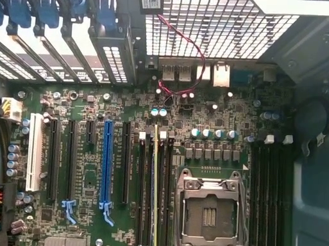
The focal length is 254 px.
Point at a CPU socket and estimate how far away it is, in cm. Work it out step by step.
Pixel: (207, 214)
Edges: (174, 214), (244, 218)
Apparent size = sqrt((244 - 174)^2 + (218 - 214)^2) = 70 px
Physical size: about 7.8 cm
Depth = focal length * physical size / apparent size = 254 * 7.8 / 70 = 28.3 cm
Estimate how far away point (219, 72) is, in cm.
26.0
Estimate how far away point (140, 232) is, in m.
0.281
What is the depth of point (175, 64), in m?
0.271
